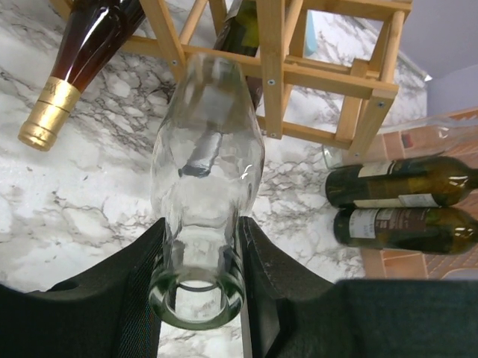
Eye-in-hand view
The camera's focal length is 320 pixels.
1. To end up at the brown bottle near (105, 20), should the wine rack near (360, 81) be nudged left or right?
left
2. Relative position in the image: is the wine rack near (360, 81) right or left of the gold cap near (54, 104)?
right
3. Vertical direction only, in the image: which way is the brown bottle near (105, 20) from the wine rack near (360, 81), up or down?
up
